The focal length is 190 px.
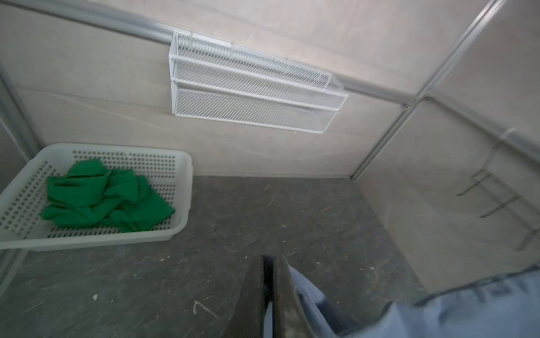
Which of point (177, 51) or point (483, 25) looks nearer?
point (177, 51)

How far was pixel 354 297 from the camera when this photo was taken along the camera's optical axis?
1.873 ft

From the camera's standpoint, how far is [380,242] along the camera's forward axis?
2.486 feet

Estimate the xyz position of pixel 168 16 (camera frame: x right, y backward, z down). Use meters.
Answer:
(-0.226, -0.424, -0.309)

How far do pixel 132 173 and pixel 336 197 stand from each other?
793 millimetres

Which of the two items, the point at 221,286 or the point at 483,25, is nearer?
the point at 221,286

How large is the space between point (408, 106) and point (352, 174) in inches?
15.15

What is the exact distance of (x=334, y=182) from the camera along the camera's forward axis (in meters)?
0.947

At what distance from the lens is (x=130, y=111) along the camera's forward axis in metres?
0.529

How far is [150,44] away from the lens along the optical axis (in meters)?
0.443

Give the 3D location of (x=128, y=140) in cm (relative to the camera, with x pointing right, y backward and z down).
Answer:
(-43.1, -57.9, -6.7)

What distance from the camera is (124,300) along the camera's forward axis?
41.4 centimetres

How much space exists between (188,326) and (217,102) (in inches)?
19.59

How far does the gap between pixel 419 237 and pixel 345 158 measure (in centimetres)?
40.8

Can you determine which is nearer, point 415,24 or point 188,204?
point 188,204

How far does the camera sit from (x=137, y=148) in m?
0.575

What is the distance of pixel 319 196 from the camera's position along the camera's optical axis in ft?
2.749
